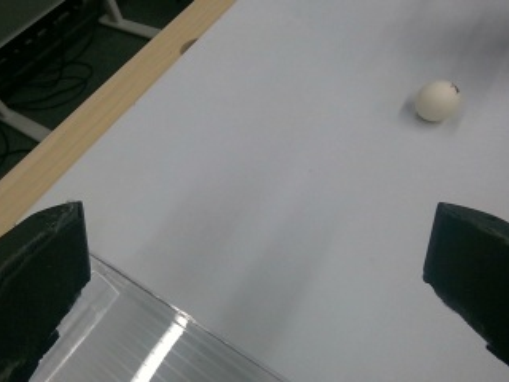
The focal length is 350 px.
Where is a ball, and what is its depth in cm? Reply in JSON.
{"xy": [439, 101], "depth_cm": 33.3}
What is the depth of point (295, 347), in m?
0.272
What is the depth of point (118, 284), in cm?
32.4
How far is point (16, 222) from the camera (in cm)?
39.4
